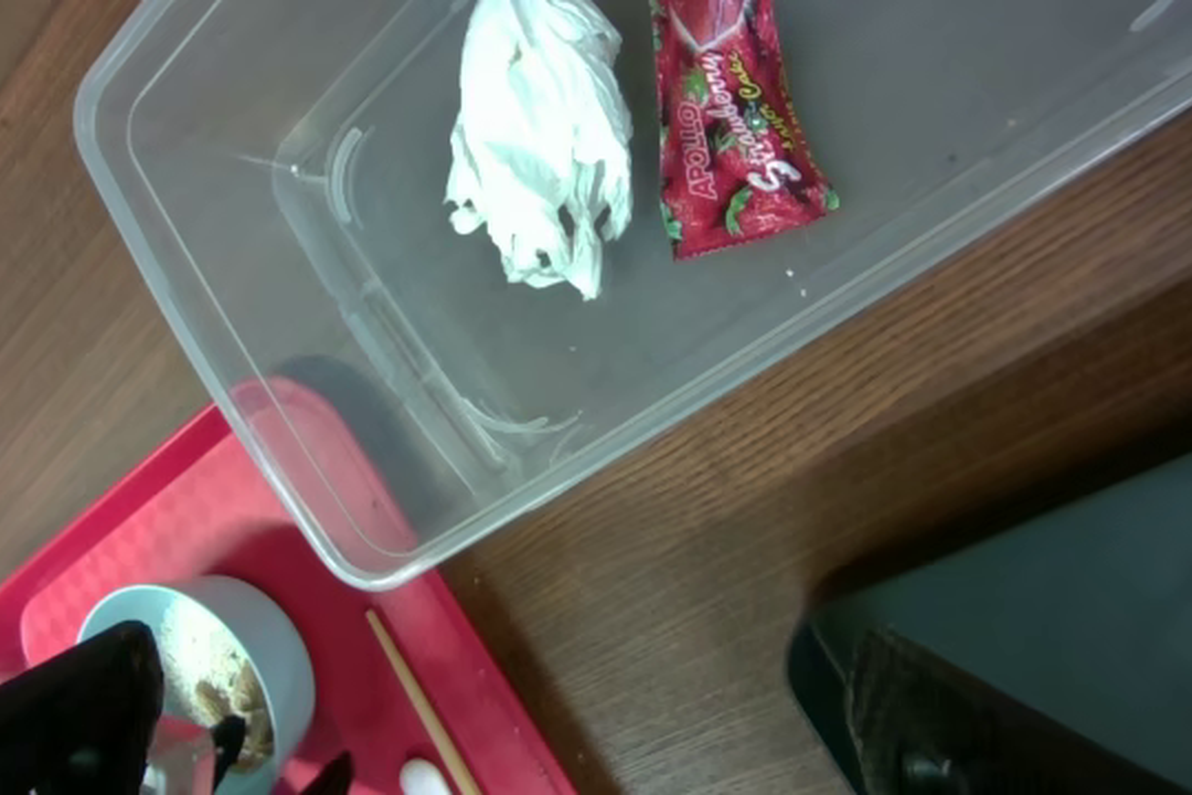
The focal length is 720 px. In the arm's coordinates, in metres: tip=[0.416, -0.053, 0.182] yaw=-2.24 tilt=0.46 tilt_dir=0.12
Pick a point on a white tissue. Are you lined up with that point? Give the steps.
White tissue: at (541, 133)
Going straight down, the gripper lands at: (671, 436)
Offset right in the image ≈ -0.042 m
Offset up in the image ≈ 0.107 m
Image right, in the arm's axes = (cos(yaw), sin(yaw)) = (cos(-2.24), sin(-2.24)) = (-0.620, -0.784)
Image up, in the arm's axes = (-sin(yaw), cos(yaw)) = (0.784, -0.620)
Move = offset right × image right + offset up × image up = -0.042 × (-0.620, -0.784) + 0.107 × (0.784, -0.620) = (0.110, -0.033) m
Goal = tip + move = (0.416, -0.053) + (0.110, -0.033) = (0.526, -0.086) m
Distance to move = √(0.110² + (-0.033)²) = 0.115 m
Lined up (within 0.02 m)? 0.115 ≥ 0.02, so no
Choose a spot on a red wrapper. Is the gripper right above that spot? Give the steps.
Red wrapper: at (747, 188)
Going straight down, the gripper lands at: (671, 436)
Offset right in the image ≈ 0.024 m
Offset up in the image ≈ 0.088 m
Image right, in the arm's axes = (cos(yaw), sin(yaw)) = (cos(-2.24), sin(-2.24)) = (-0.620, -0.784)
Image up, in the arm's axes = (-sin(yaw), cos(yaw)) = (0.784, -0.620)
Move = offset right × image right + offset up × image up = 0.024 × (-0.620, -0.784) + 0.088 × (0.784, -0.620) = (0.054, -0.073) m
Goal = tip + move = (0.416, -0.053) + (0.054, -0.073) = (0.470, -0.126) m
Distance to move = √(0.054² + (-0.073)²) = 0.091 m
Lined up (within 0.02 m)? 0.091 ≥ 0.02, so no
